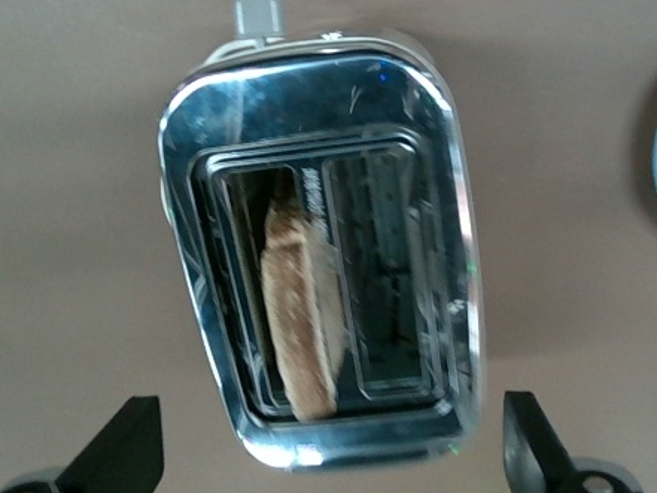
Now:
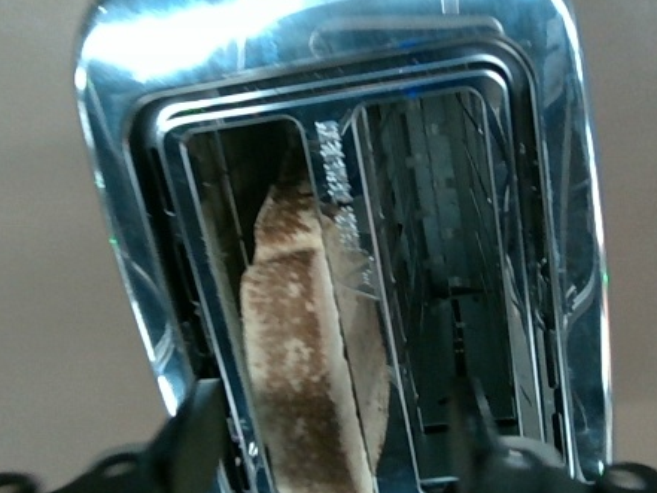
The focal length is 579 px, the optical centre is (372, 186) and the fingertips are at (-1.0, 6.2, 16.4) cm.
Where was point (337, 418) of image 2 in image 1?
[314, 335]
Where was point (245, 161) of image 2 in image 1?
[253, 183]
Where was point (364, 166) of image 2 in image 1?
[331, 193]
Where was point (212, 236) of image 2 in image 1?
[237, 232]
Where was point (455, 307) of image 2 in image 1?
[394, 282]
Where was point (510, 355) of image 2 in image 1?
[415, 316]
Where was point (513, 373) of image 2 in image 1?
[417, 328]
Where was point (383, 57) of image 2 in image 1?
[343, 134]
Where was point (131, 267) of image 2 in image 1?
[186, 251]
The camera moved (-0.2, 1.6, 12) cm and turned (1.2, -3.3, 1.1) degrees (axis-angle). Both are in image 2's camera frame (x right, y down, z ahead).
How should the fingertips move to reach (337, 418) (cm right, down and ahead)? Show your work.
In image 1: (314, 335)
Lens distortion: small
With the camera's turn undone = (314, 335) rotated by (-1.2, 3.3, -1.1) degrees = (350, 348)
Shift in y = 348 - 418 = -70 px
Pixels from centre = 348 - 186 = 162 px
Depth = (focal length * move down - pixels from centre * move ahead) / shift = (579 * 1.6 - 162 * 12) / (-70) = (926.4 - 1944) / (-70) = -1017.6 / (-70) = 14.5 cm
Right of the camera = (x - centre x) * depth / focal length = (337 - 372) * 14.5 / 579 = -0.9 cm
Down from the camera = (y - centre y) * depth / focal length = (418 - 186) * 14.5 / 579 = 5.8 cm
From the fingertips = (right, down, depth) - fingertips = (-0.9, 5.8, 14.5) - (-1.0, 6.2, 16.4) = (0.1, -0.4, -1.9) cm
Would the fingertips close on that exact spot? yes
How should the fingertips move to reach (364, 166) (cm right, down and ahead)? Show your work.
In image 1: (331, 193)
Lens distortion: small
With the camera's turn undone = (331, 193) rotated by (-1.2, 3.3, -1.1) degrees = (365, 206)
Shift in y = 206 - 166 = 40 px
Pixels from centre = 206 - 186 = 20 px
Depth = (focal length * move down - pixels from centre * move ahead) / shift = (579 * 1.6 - 20 * 12) / 40 = (926.4 - 240) / 40 = 686.4 / 40 = 17.2 cm
Right of the camera = (x - centre x) * depth / focal length = (364 - 372) * 17.2 / 579 = -0.2 cm
Down from the camera = (y - centre y) * depth / focal length = (166 - 186) * 17.2 / 579 = -0.6 cm
From the fingertips = (right, down, depth) - fingertips = (-0.2, -0.6, 17.2) - (-1.0, 6.2, 16.4) = (0.8, -6.8, 0.8) cm
Would the fingertips close on that exact spot? no
